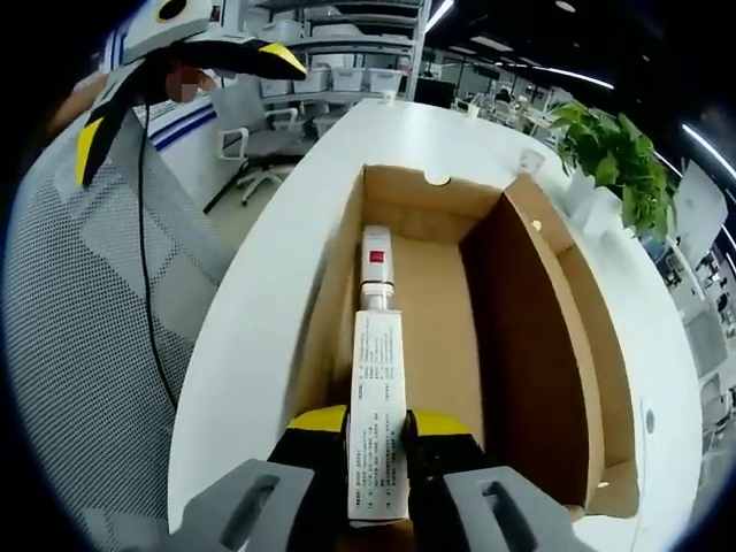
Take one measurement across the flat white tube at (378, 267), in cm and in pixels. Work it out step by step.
Real span ≈ 2.7 cm
Opposite edges: (361, 267), (392, 267)
Apparent span = 392 − 361 = 31 px
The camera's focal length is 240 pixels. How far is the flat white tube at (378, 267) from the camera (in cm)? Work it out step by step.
Depth = focal length × real span ÷ apparent span = 240 × 2.7 ÷ 31 = 20.9 cm
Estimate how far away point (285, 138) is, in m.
1.403
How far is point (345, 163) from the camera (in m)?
0.409
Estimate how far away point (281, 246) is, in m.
0.262
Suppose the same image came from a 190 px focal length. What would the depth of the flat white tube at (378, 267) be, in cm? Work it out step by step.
Depth = focal length × real span ÷ apparent span = 190 × 2.7 ÷ 31 = 16.5 cm
